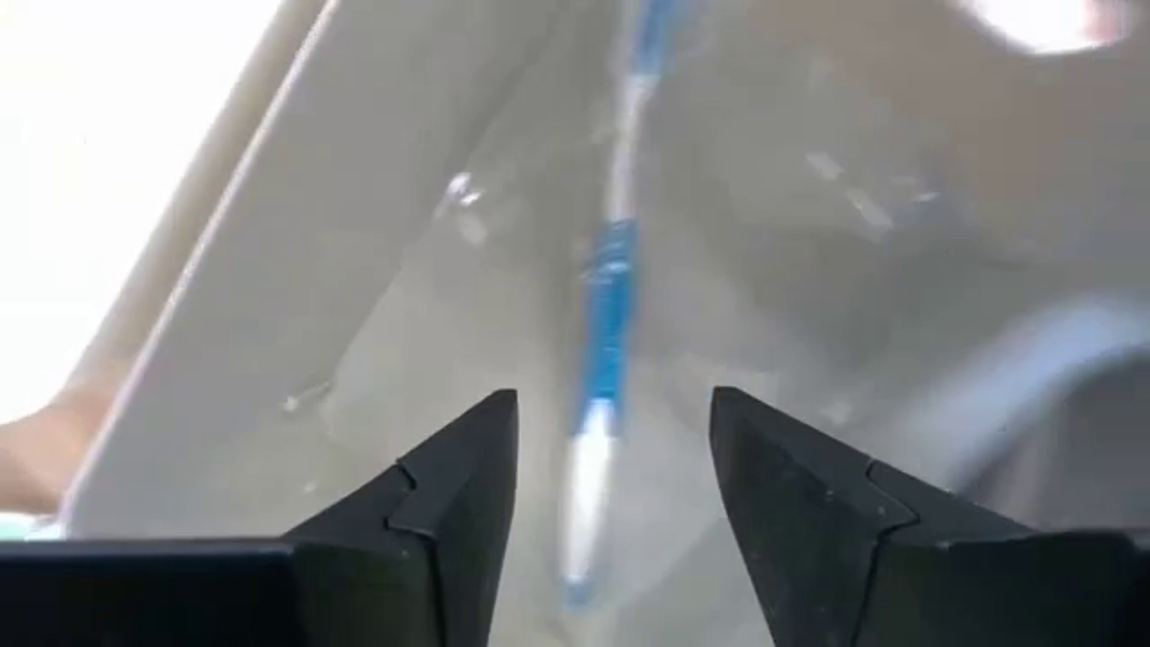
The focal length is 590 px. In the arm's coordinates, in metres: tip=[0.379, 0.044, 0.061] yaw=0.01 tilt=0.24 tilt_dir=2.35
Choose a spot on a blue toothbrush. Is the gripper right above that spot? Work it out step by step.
Blue toothbrush: pixel (610, 290)
Going straight down, the gripper lands at: (644, 343)
Gap right in the image ≈ -0.010 m
Gap up in the image ≈ 0.016 m
Image right, in the arm's axes = (cos(yaw), sin(yaw)) = (cos(0.01), sin(0.01)) = (1.000, 0.010)
Image up, in the arm's axes = (-sin(yaw), cos(yaw)) = (-0.010, 1.000)
Move = gap right × image right + gap up × image up = -0.010 × (1.000, 0.010) + 0.016 × (-0.010, 1.000) = (-0.010, 0.016) m
Goal = tip + move = (0.379, 0.044) + (-0.010, 0.016) = (0.369, 0.060) m
Length of the move = √((-0.010)² + 0.016²) = 0.019 m
Lined up (within 0.02 m)? 0.019 < 0.02, so yes
